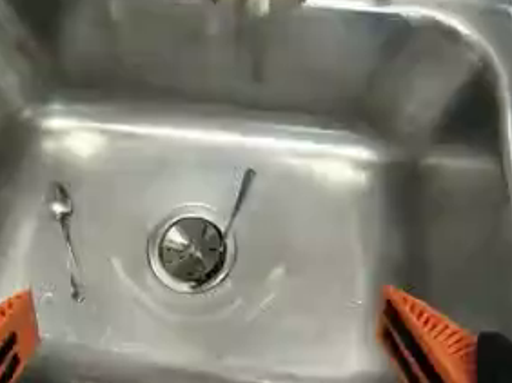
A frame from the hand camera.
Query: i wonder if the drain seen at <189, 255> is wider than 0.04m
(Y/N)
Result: Y
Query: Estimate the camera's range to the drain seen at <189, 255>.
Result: approx. 53.6cm
